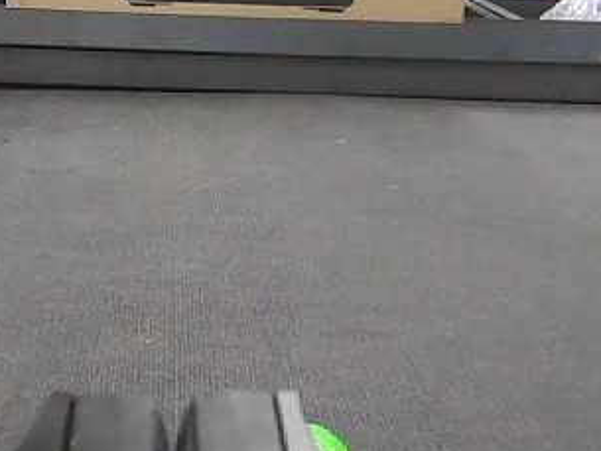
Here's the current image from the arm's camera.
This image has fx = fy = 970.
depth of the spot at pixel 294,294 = 55 centimeters
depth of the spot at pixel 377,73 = 99 centimeters
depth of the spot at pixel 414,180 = 76 centimeters
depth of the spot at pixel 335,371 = 48 centimeters
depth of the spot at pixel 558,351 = 52 centimeters
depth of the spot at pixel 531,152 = 86 centimeters
